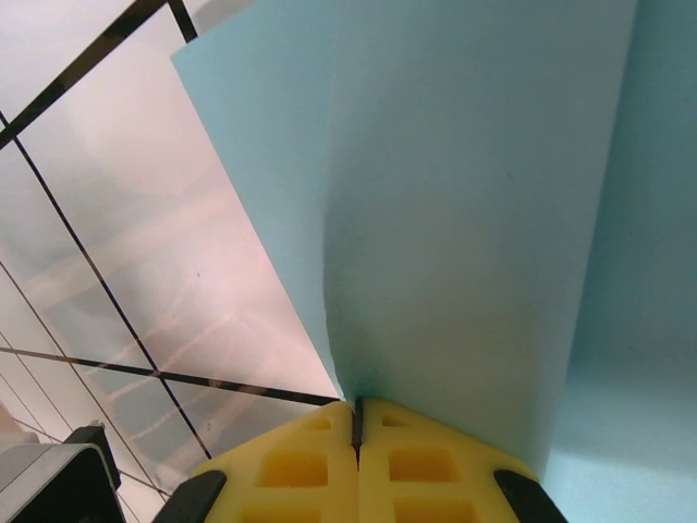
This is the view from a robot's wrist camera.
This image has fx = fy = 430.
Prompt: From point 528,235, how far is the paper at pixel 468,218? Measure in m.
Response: 0.009 m

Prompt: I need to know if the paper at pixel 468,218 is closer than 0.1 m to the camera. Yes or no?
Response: Yes

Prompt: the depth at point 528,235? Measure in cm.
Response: 6.1 cm

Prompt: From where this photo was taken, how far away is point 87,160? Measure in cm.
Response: 12.3 cm

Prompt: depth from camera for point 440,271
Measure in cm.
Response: 7.1 cm

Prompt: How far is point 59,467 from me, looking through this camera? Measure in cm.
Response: 10.7 cm

